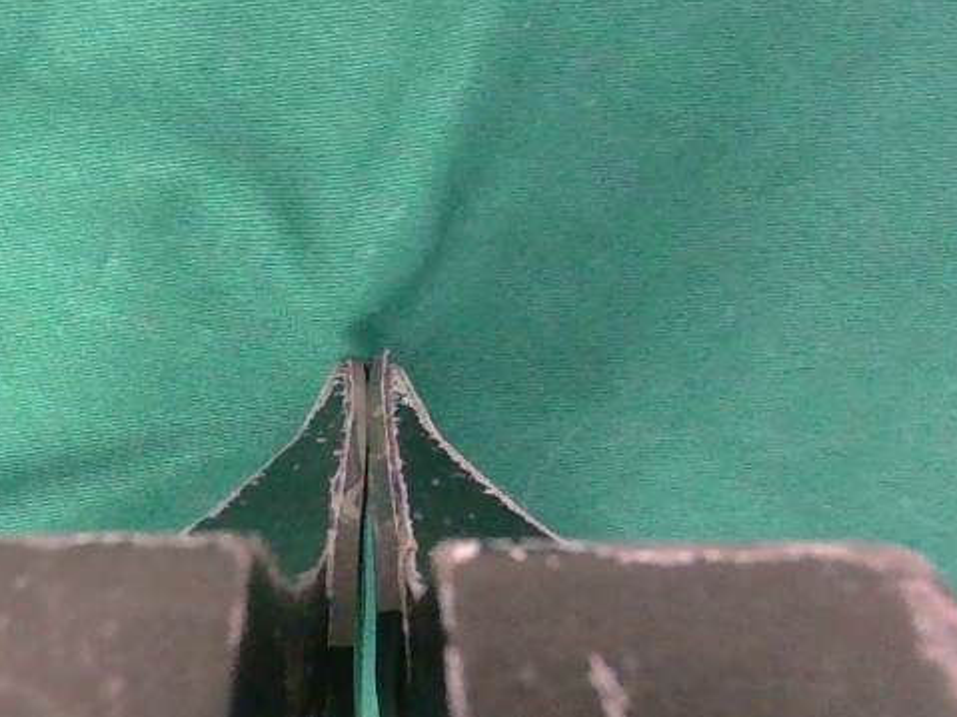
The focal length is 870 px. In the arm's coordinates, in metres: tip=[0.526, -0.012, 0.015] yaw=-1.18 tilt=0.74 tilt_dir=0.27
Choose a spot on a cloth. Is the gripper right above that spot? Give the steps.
Cloth: at (686, 114)
Going straight down, the gripper lands at: (366, 375)
Offset right in the picture ≈ 0.057 m
Offset up in the picture ≈ 0.046 m
Picture right, in the arm's axes = (cos(yaw), sin(yaw)) = (cos(-1.18), sin(-1.18)) = (0.381, -0.925)
Picture up, in the arm's axes = (-sin(yaw), cos(yaw)) = (0.925, 0.381)
Move = offset right * picture right + offset up * picture up = 0.057 * (0.381, -0.925) + 0.046 * (0.925, 0.381) = (0.064, -0.035) m
Target = tip + move = (0.526, -0.012) + (0.064, -0.035) = (0.590, -0.047) m
Length of the move = sqrt(0.064^2 + (-0.035)^2) = 0.073 m
Lined up (within 0.02 m)? 0.073 >= 0.02, so no
